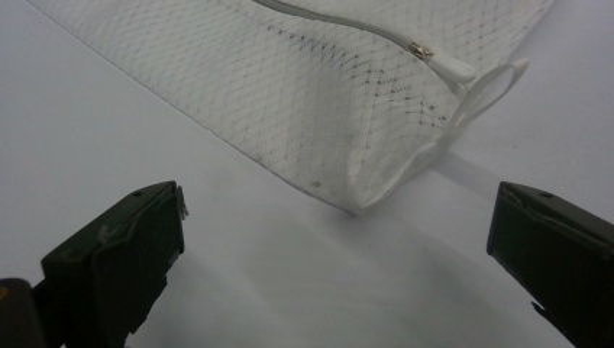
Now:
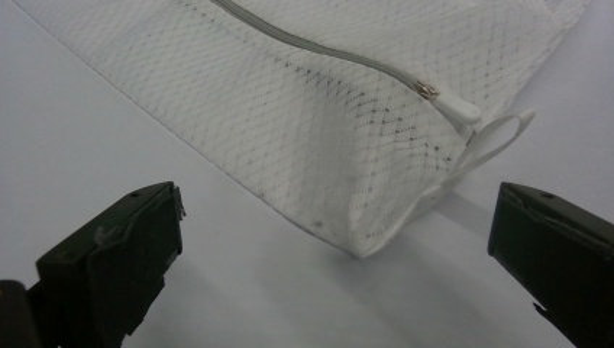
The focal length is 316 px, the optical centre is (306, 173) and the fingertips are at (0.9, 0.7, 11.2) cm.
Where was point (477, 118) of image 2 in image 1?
[471, 76]
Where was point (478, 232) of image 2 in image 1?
[474, 189]
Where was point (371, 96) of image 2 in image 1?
[366, 58]
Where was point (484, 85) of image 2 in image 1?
[478, 47]
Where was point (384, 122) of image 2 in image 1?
[379, 83]
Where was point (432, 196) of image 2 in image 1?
[428, 153]
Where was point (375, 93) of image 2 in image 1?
[370, 55]
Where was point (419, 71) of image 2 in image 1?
[413, 34]
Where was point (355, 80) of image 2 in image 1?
[349, 43]
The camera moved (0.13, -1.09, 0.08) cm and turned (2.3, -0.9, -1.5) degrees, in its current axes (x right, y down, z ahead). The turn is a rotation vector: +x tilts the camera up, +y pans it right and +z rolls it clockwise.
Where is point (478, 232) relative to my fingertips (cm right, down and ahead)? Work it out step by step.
Same point in image 1: (474, 189)
Lens distortion: small
Without the rotation = (474, 189) rotated by (-2.3, 0.9, 1.5) degrees = (480, 206)
Shift in y = 206 - 232 = -26 px
Pixels from centre = 206 - 173 = 33 px
Depth = (focal length * move down - pixels from centre * move ahead) / shift = (316 * (-1.09) - 33 * 0.08) / (-26) = (-344.44 - 2.64) / (-26) = -347.08 / (-26) = 13.3 cm
Right of the camera = (x - centre x) * depth / focal length = (478 - 306) * 13.3 / 316 = 7.2 cm
Down from the camera = (y - centre y) * depth / focal length = (232 - 173) * 13.3 / 316 = 2.5 cm
Offset = (right, down, depth) - fingertips = (7.2, 2.5, 13.3) - (0.9, 0.7, 11.2) = (6.3, 1.8, 2.1) cm
Between the fingers? no
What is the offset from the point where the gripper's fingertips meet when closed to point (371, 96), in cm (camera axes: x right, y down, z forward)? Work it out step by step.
Same point in image 1: (366, 58)
Lens distortion: small
Without the rotation = (366, 58) rotated by (-2.3, 0.9, 1.5) degrees = (373, 73)
Shift in y = 73 - 96 = -23 px
Pixels from centre = 73 - 173 = -100 px
Depth = (focal length * move down - pixels from centre * move ahead) / shift = (316 * (-1.09) - (-100) * 0.08) / (-23) = (-344.44 - (-8)) / (-23) = -336.44 / (-23) = 14.6 cm
Right of the camera = (x - centre x) * depth / focal length = (371 - 306) * 14.6 / 316 = 3.0 cm
Down from the camera = (y - centre y) * depth / focal length = (96 - 173) * 14.6 / 316 = -3.6 cm
Offset = (right, down, depth) - fingertips = (3.0, -3.6, 14.6) - (0.9, 0.7, 11.2) = (2.1, -4.3, 3.4) cm
Between the fingers? no
